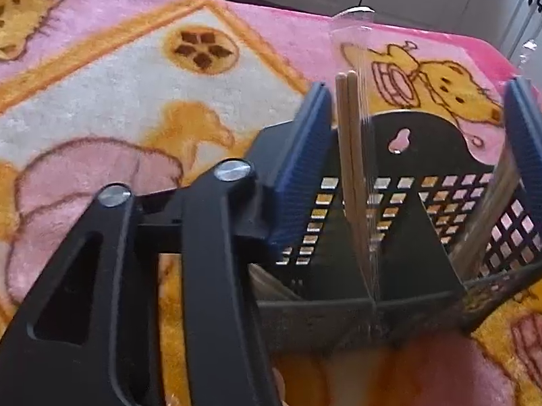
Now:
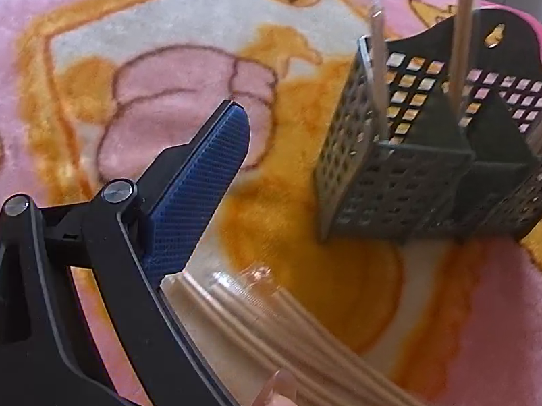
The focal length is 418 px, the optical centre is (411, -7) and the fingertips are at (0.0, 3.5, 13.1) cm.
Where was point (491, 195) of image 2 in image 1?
[418, 315]
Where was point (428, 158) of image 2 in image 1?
[317, 310]
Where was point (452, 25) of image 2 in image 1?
[338, 146]
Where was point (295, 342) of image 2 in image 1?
out of view
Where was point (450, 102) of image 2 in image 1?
[352, 227]
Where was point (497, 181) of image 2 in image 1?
[419, 307]
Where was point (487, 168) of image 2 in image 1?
[400, 304]
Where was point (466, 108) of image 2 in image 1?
[376, 225]
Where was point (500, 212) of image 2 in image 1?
[437, 319]
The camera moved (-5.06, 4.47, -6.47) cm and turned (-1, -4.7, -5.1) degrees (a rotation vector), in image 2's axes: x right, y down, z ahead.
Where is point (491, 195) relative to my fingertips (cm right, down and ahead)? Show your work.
Same point in image 1: (418, 315)
Lens distortion: too large to triangulate
Estimated depth ≈ 24.7 cm
Right of the camera ≈ 5.3 cm
Down from the camera ≈ 13.2 cm
From the fingertips = (right, down, depth) − fingertips = (5.3, 13.2, 24.7) − (0.0, 3.5, 13.1) = (5.3, 9.7, 11.6) cm
If I closed now, would that point be between the fingertips? no
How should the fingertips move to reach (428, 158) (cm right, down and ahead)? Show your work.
Same point in image 1: (317, 310)
Lens distortion: too large to triangulate
Estimated depth ≈ 21.1 cm
Right of the camera ≈ 0.9 cm
Down from the camera ≈ 8.8 cm
From the fingertips = (right, down, depth) − fingertips = (0.9, 8.8, 21.1) − (0.0, 3.5, 13.1) = (0.9, 5.3, 8.0) cm
If I closed now, would that point be between the fingertips? no
